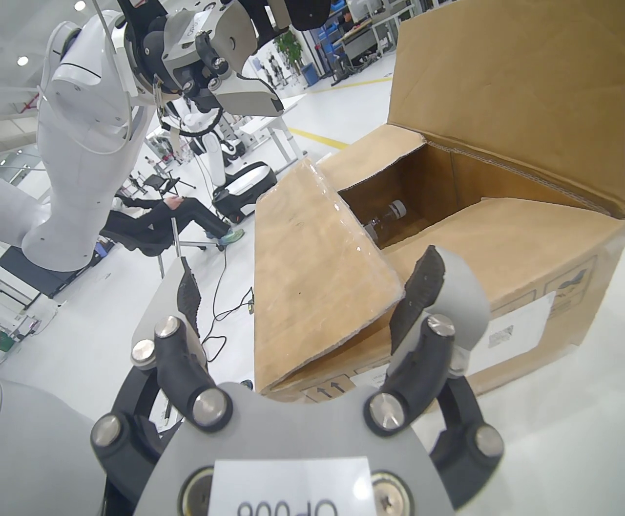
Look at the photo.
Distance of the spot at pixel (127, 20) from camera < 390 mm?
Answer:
Yes
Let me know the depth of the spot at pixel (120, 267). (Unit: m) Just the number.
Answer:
3.452
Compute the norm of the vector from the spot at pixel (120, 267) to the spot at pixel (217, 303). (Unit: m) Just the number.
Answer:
2.810
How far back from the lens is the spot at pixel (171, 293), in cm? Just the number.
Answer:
9.0
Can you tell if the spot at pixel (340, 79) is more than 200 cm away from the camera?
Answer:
Yes
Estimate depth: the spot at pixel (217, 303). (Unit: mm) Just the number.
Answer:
1631
